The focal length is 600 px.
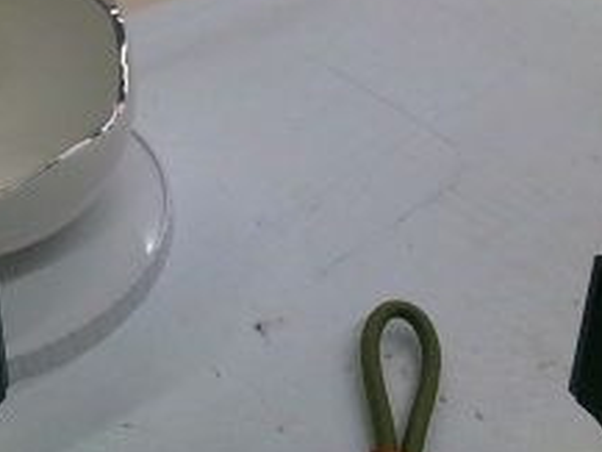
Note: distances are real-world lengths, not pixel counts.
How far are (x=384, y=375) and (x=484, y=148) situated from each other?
0.538ft

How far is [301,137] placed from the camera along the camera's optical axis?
13.10 inches

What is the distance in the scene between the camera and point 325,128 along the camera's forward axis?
13.42 inches

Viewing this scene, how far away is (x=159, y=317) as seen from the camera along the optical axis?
239mm

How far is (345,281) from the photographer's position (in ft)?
0.874

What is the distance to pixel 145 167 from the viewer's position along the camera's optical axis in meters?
0.281

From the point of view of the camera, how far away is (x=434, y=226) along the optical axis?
298mm

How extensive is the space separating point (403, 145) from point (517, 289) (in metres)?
0.103

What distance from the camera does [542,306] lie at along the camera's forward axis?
0.893ft

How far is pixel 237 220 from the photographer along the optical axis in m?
0.283

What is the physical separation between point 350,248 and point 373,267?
0.047 feet

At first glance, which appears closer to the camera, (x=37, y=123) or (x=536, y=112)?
(x=37, y=123)

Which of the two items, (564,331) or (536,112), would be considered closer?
(564,331)

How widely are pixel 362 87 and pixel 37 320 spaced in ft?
0.788

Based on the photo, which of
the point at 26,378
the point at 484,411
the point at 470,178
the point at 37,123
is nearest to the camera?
the point at 26,378

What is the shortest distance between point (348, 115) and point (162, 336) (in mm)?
180

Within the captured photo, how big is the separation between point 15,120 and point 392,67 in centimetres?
23.6

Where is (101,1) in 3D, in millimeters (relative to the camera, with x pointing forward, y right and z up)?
(229, -78, 87)

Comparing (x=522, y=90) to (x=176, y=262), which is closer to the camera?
(x=176, y=262)

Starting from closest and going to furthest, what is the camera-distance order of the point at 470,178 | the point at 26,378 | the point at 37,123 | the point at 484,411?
the point at 26,378
the point at 484,411
the point at 37,123
the point at 470,178

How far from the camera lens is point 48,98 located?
25.3 centimetres

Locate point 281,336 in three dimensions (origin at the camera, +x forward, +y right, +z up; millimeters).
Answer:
(242, -8, -45)

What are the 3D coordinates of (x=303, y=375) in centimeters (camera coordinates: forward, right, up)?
(23.0, 0.1, -5.7)
